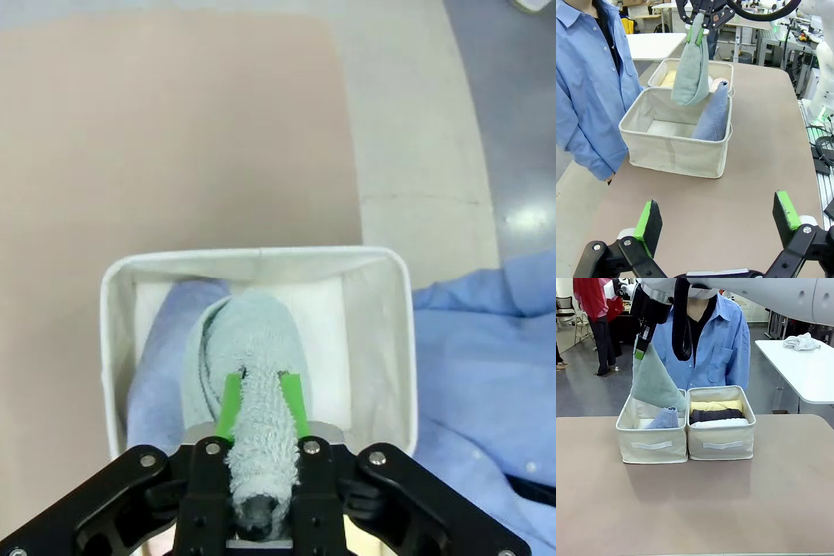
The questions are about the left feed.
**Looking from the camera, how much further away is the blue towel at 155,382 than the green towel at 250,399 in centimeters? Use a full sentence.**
Measured from the camera, the blue towel at 155,382 sits behind the green towel at 250,399 by 21.5 centimetres.

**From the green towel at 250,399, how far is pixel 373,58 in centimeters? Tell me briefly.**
The green towel at 250,399 and pixel 373,58 are 182.2 centimetres apart.

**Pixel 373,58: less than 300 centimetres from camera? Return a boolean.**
true

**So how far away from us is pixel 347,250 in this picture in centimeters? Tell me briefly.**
Measured from the camera, pixel 347,250 is 37.7 centimetres away.

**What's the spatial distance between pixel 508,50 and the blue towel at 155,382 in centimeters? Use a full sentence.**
Taking depth into account, pixel 508,50 and the blue towel at 155,382 are 250.4 centimetres apart.

